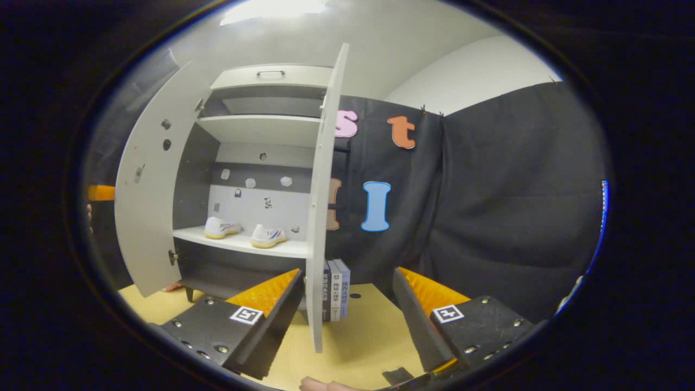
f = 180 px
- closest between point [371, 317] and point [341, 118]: Point [371, 317]
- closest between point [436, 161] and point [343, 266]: Point [343, 266]
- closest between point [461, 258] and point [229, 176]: Point [229, 176]
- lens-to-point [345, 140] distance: 102.8cm
